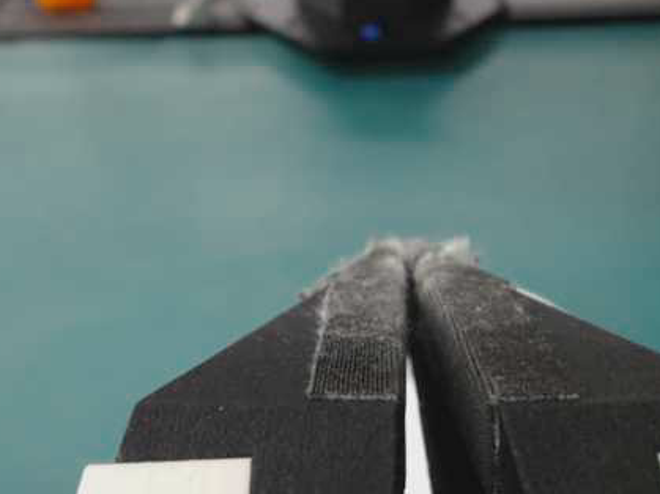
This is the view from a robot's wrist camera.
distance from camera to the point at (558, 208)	22 inches
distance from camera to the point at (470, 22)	25 inches
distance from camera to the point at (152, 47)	27 inches
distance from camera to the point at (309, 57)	27 inches
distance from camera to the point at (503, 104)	25 inches
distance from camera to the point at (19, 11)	28 inches
